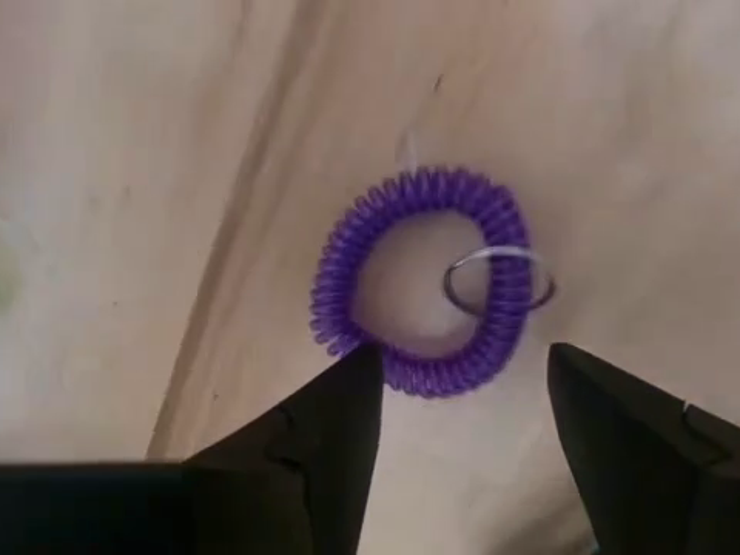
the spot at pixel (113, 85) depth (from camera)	4.5 in.
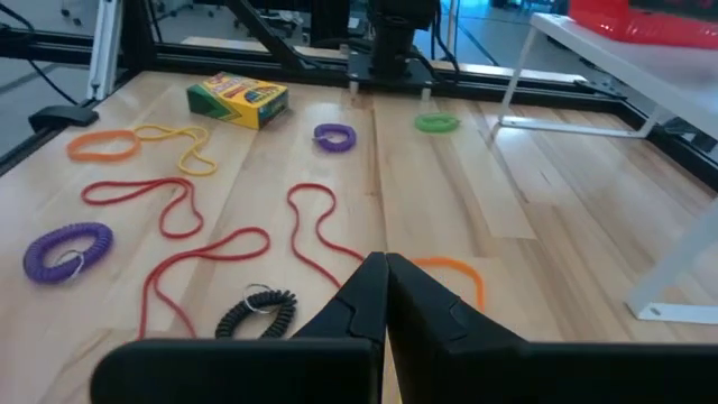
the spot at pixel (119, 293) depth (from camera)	9.2 in.
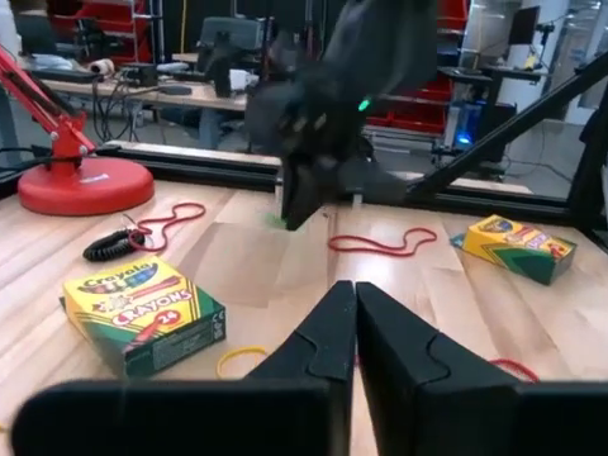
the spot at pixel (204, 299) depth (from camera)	11.4 in.
